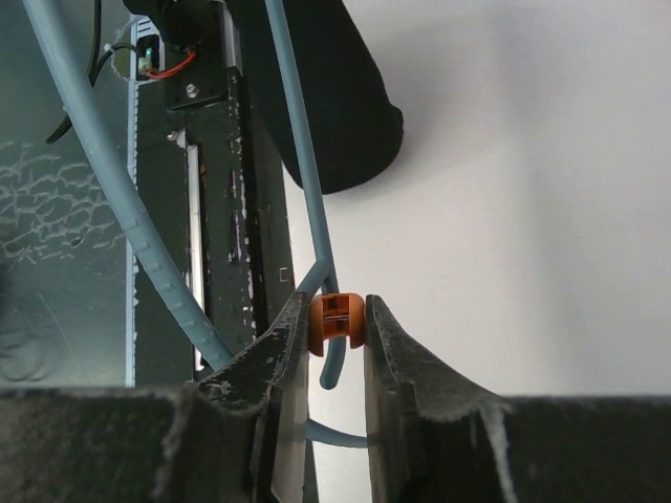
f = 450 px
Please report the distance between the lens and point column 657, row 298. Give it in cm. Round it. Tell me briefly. Somewhere near 35 cm.
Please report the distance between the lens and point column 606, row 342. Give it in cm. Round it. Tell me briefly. Somewhere near 35 cm.
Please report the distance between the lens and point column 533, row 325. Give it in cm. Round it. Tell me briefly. Somewhere near 36 cm.
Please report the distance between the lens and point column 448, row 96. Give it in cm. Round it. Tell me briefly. Somewhere near 43 cm.
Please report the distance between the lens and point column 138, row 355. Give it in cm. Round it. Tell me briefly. Somewhere near 42 cm.
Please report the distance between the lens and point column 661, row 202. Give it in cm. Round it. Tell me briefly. Somewhere near 37 cm.
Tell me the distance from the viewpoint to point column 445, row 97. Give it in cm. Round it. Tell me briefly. Estimated at 43 cm.
